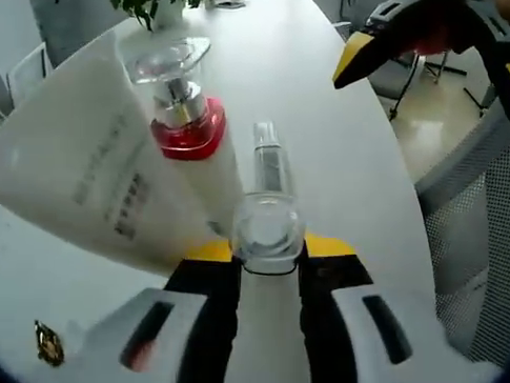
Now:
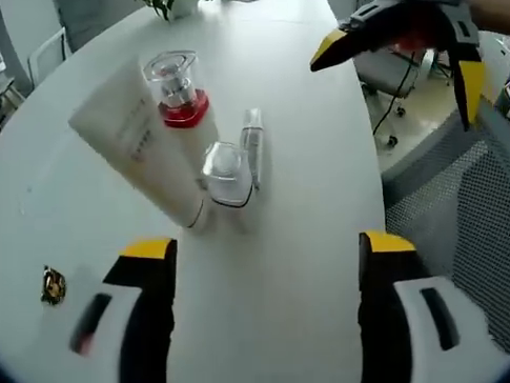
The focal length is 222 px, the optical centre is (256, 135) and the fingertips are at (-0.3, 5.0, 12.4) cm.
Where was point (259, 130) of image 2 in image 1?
[276, 148]
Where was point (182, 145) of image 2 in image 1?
[190, 183]
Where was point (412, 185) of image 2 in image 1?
[447, 196]
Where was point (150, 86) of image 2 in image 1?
[136, 92]
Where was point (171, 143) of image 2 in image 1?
[176, 186]
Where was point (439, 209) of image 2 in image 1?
[475, 219]
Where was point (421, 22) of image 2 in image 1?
[446, 20]
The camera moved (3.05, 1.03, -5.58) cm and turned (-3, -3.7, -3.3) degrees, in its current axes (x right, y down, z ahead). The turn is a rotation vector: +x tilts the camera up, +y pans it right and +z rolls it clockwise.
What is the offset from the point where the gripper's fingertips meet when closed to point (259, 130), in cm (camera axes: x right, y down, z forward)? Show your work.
In image 1: (276, 148)
Lens distortion: small
With the camera's turn undone = (276, 148) rotated by (3, 3.7, 3.3) degrees = (290, 138)
Disparity in x = 290 - 259 = 31 px
Pixels from centre = 290 - 256 = 34 px
Depth = (focal length * move right - pixels from centre * move ahead) / disparity = (222 * 3.05 - 34 * (-5.58)) / 31 = (677.1 - (-189.72)) / 31 = 866.82 / 31 = 28.0 cm
Right of the camera = (x - centre x) * depth / focal length = (259 - 256) * 28.0 / 222 = 0.4 cm
Down from the camera = (y - centre y) * depth / focal length = (130 - 135) * 28.0 / 222 = -0.6 cm
Offset = (right, down, depth) - fingertips = (0.4, -0.6, 28.0) - (-0.3, 5.0, 12.4) = (0.7, -5.6, 15.6) cm
Between the fingers? no
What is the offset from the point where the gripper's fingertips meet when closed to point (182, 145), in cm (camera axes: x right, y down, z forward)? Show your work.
In image 1: (190, 183)
Lens distortion: small
With the camera's turn undone = (190, 183) rotated by (3, 3.7, 3.3) degrees = (204, 167)
Disparity in x = 204 - 182 = 22 px
Pixels from centre = 204 - 256 = -52 px
Depth = (focal length * move right - pixels from centre * move ahead) / disparity = (222 * 3.05 - (-52) * (-5.58)) / 22 = (677.1 - 290.16) / 22 = 386.94 / 22 = 17.6 cm
Right of the camera ≈ -6.1 cm
Down from the camera ≈ 0.8 cm
Offset = (right, down, depth) - fingertips = (-6.1, 0.8, 17.6) - (-0.3, 5.0, 12.4) = (-5.8, -4.2, 5.2) cm
Between the fingers? no
